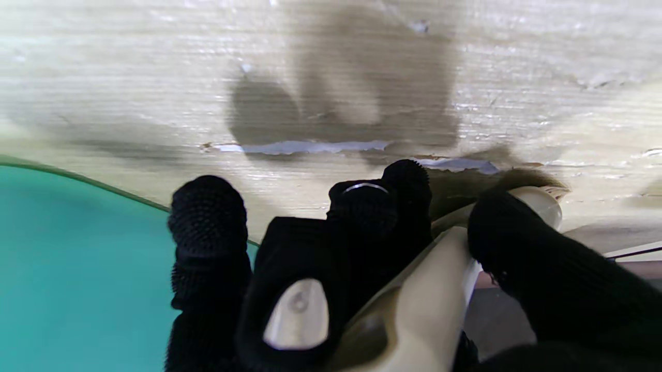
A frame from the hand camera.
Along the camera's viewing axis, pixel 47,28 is 6.2 centimetres out.
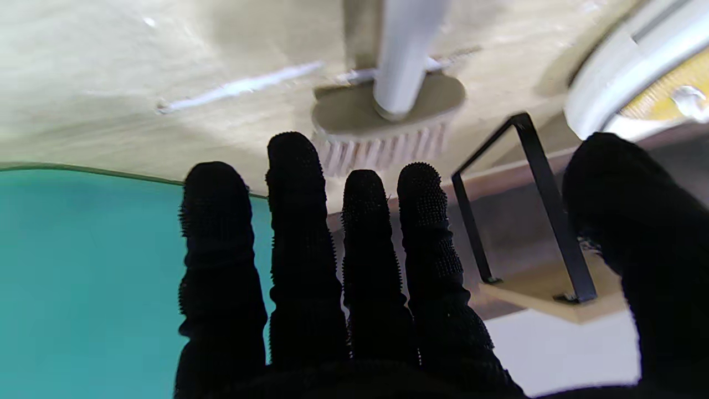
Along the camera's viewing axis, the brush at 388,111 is 13.6 centimetres out.
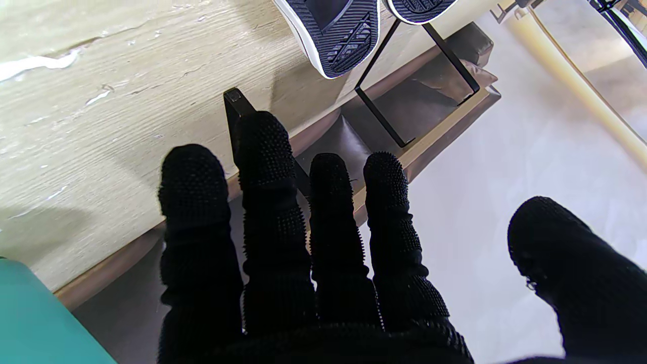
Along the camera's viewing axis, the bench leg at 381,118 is 55.4 centimetres out.
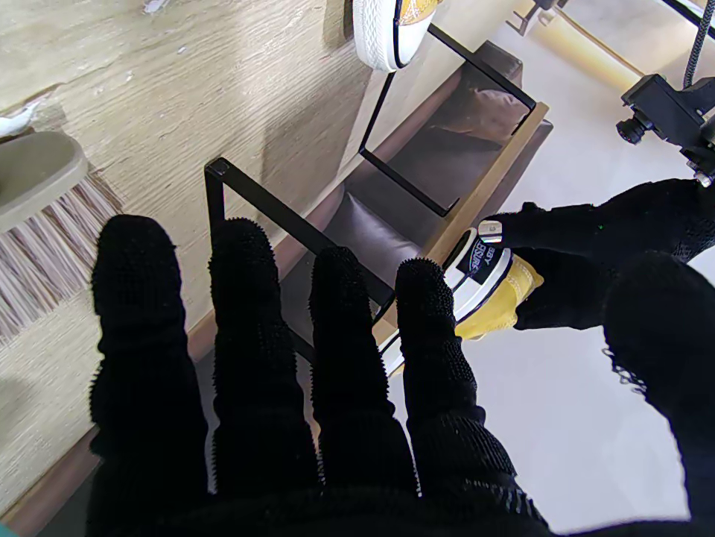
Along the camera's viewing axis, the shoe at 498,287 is 28.1 centimetres out.
